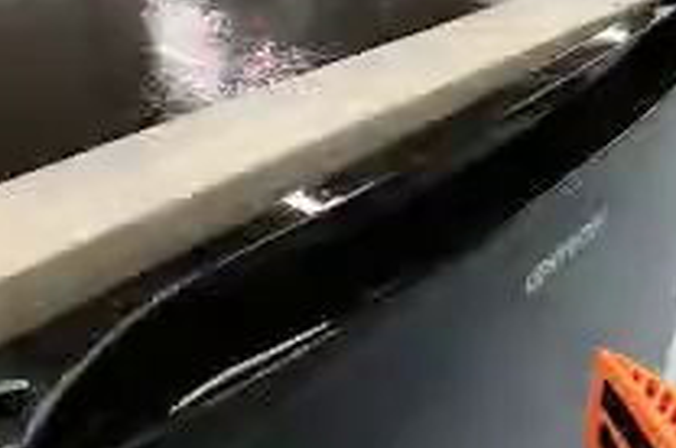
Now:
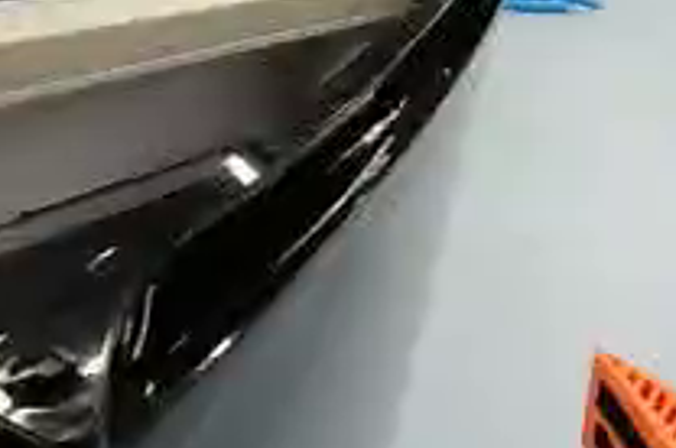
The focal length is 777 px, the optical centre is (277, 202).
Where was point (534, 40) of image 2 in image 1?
hidden
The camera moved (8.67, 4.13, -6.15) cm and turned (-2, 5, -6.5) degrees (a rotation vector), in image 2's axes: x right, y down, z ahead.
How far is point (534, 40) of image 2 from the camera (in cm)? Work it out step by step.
Same point in image 1: hidden, so can't triangulate
Estimated depth ≈ 325.2 cm
